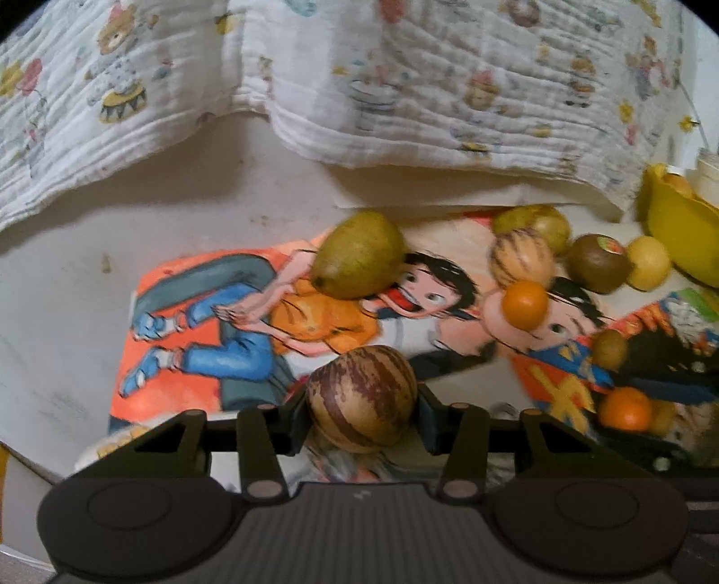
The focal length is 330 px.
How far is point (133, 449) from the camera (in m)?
0.06
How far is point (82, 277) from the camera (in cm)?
22.3
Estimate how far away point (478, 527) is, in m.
0.05
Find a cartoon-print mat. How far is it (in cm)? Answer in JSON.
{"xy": [252, 315], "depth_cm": 21.3}
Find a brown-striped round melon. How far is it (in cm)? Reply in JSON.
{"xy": [362, 398], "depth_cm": 12.0}
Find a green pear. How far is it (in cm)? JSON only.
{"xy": [357, 256], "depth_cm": 20.6}
